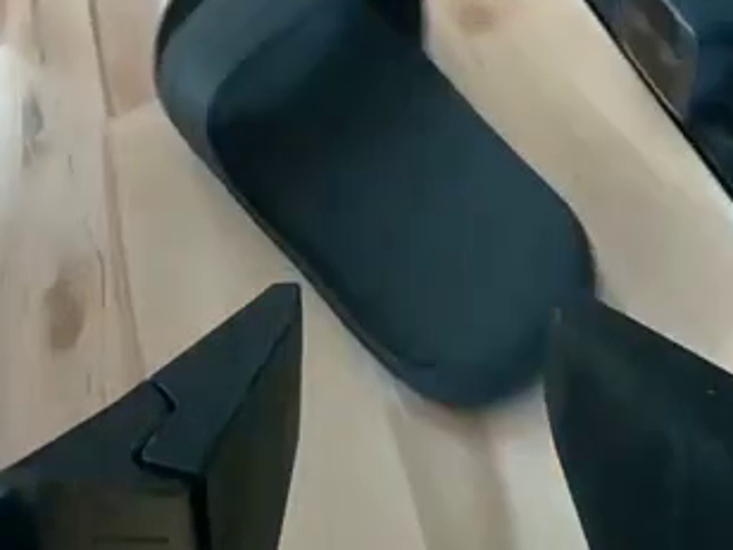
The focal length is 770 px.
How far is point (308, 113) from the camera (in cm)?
30.0
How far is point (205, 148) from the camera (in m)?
0.30
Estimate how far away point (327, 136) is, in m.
0.29
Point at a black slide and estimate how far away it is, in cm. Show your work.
Position in the image: (372, 208)
Endpoints: (279, 246), (457, 91)
Span in the image = sqrt((457 - 279)^2 + (246 - 91)^2) = 236 px
True span: about 8.6 cm
Depth = focal length * true span / span in the image = 770 * 8.6 / 236 = 28.1 cm
